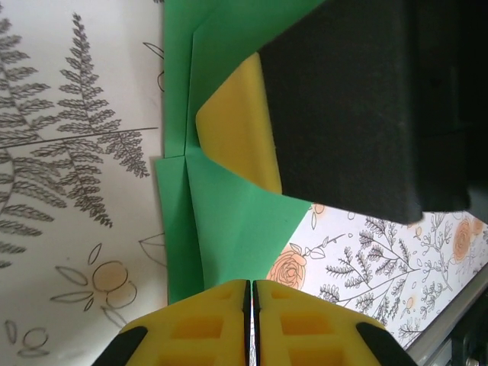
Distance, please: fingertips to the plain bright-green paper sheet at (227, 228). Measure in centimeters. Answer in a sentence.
Measured from the fingertips, the plain bright-green paper sheet is 3.1 centimeters away.
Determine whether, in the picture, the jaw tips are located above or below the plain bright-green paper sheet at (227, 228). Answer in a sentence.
The jaw tips appear below the plain bright-green paper sheet at (227, 228) in the picture.
